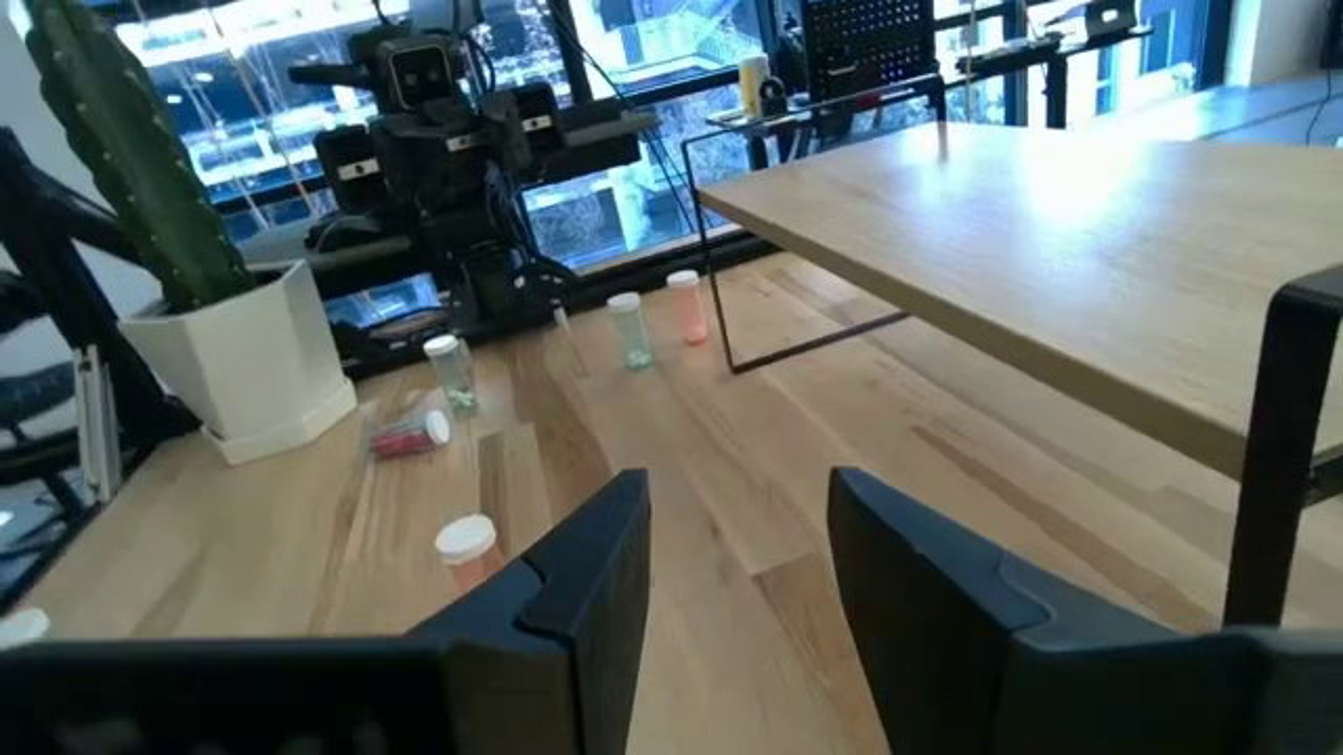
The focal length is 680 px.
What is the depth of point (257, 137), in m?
3.30
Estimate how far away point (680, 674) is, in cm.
29.1
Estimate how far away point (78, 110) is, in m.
0.46
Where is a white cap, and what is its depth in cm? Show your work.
Location: (464, 542)
Edges: (438, 552), (493, 525)
Span in the image = sqrt((493 - 438)^2 + (552 - 525)^2) = 61 px
True span ≈ 2.6 cm
Depth = focal length * true span / span in the image = 680 * 2.6 / 61 = 29.0 cm
